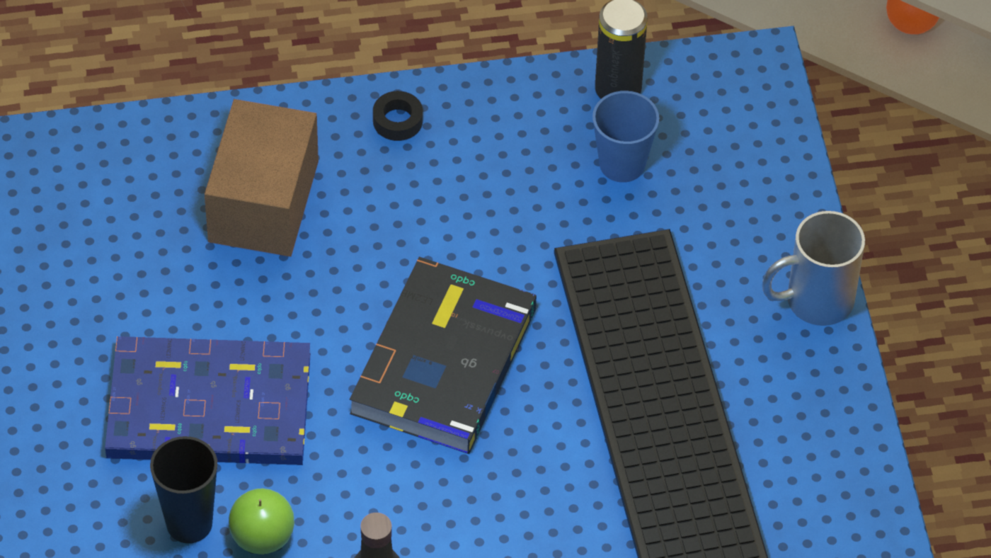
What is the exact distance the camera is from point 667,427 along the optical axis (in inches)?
152.66

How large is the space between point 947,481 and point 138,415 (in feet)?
4.845

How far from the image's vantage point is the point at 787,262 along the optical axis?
3905mm

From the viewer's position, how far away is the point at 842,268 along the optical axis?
12.758 ft

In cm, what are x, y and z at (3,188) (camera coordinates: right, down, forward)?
(-54.3, -10.0, 405.9)

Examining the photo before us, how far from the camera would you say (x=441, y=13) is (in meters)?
5.410

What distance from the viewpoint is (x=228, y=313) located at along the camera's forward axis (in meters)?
3.968

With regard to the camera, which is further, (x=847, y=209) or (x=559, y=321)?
(x=847, y=209)

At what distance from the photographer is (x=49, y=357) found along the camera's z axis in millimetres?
3931

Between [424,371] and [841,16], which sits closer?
[424,371]

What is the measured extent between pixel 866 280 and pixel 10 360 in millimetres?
1603

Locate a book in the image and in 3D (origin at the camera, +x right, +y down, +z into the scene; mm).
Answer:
[443, 355], at (-55, 81, 3907)

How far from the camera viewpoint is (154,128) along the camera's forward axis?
4.110 meters

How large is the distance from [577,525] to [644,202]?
0.424 meters

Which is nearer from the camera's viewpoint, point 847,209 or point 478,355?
point 478,355

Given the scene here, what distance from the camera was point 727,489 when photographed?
12.569 feet

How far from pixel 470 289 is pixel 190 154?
1.220ft

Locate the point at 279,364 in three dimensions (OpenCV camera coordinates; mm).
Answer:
(-229, 91, 3907)
